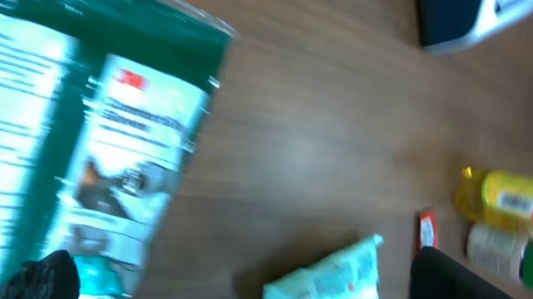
(1) For the next grasp on the barcode @ x=520, y=204, shift left or shift right? Reply in plain English.
Solution: To reach the barcode @ x=520, y=204, the hand has to go right.
(2) How far in front of the end effector tip, along its axis, is the barcode @ x=520, y=204? [inches] Reply in plain English.
Solution: The barcode @ x=520, y=204 lies ahead of the gripper tips, along the gripper axis, by 9.3 inches.
